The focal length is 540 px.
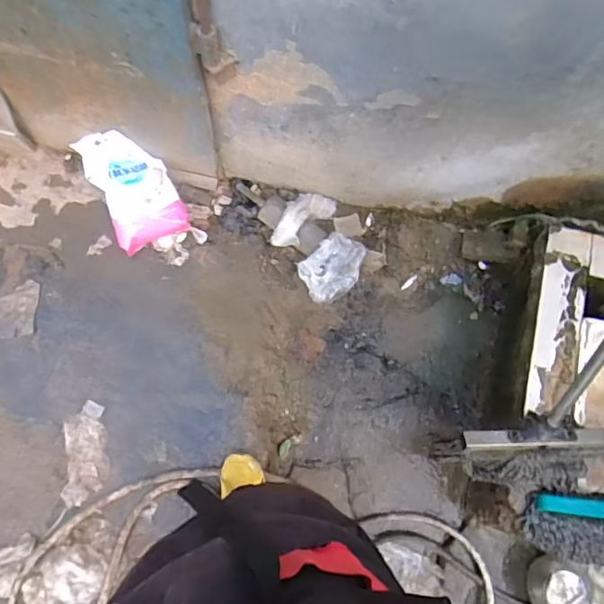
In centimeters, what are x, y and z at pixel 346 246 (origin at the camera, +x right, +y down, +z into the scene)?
(11.1, -13.8, 135.8)

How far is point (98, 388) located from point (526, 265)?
1044 millimetres

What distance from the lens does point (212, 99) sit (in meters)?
1.134

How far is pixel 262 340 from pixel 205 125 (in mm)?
523

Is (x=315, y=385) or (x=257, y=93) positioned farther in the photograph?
(x=315, y=385)

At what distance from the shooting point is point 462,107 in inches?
39.11

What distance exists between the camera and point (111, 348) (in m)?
1.293

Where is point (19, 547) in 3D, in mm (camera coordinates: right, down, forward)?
(-613, 533, 1173)

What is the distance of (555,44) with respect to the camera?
815 mm

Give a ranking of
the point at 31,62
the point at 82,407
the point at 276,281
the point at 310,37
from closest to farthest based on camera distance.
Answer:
the point at 310,37 < the point at 31,62 < the point at 82,407 < the point at 276,281

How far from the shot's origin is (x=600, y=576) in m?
1.235

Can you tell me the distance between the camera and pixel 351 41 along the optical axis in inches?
35.94

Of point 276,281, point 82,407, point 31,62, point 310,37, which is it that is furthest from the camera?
point 276,281

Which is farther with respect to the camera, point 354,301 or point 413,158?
point 354,301

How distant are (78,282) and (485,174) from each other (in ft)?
3.228

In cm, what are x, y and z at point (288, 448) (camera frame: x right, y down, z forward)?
(-3.2, 35.5, 131.6)

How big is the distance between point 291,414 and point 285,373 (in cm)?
10.2

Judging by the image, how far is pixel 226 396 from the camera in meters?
1.298

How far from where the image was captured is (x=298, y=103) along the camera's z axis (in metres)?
1.096

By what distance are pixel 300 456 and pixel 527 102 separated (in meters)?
0.904

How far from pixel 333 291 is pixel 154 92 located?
2.053ft

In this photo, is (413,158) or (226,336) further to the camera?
(226,336)

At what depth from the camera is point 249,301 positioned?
1370mm
